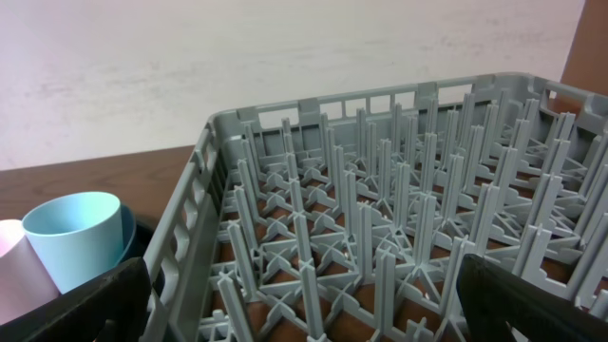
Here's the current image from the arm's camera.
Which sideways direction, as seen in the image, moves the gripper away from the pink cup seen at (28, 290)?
Right
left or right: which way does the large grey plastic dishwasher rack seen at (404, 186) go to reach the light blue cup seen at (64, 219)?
Left
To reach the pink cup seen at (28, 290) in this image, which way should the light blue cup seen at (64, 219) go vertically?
Down
